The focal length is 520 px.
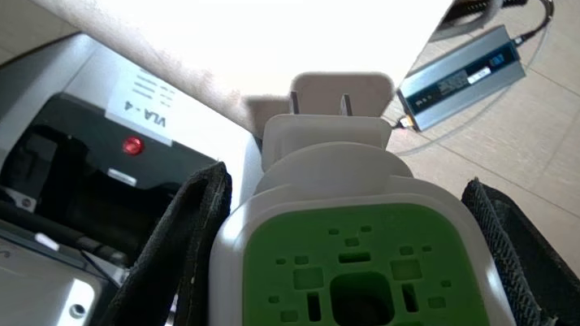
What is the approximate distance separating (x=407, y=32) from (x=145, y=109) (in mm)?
591

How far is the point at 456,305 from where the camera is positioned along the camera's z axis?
0.074 meters

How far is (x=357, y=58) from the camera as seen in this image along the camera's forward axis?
24.5 centimetres

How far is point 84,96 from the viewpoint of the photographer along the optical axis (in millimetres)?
773

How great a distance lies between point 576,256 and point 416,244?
1.124 m

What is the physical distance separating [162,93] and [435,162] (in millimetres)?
545

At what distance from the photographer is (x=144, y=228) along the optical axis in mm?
824

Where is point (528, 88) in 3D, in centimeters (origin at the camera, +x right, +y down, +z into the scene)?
(45.2, -14.1, 99.4)

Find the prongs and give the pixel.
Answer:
(347, 106)

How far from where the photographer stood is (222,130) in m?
0.775

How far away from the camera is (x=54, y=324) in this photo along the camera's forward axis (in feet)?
1.198

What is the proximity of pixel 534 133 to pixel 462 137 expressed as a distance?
13.6cm

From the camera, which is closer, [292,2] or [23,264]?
[292,2]

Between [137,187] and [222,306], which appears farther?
[137,187]

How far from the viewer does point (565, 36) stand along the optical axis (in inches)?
38.29

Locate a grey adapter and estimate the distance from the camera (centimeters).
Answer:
(460, 76), 92.6 centimeters

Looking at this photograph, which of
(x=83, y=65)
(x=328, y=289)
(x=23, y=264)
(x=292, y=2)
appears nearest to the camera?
(x=328, y=289)

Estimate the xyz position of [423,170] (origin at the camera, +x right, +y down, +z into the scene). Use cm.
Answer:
(26.3, 1.5, 102.8)

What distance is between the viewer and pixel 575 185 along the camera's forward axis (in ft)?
3.315
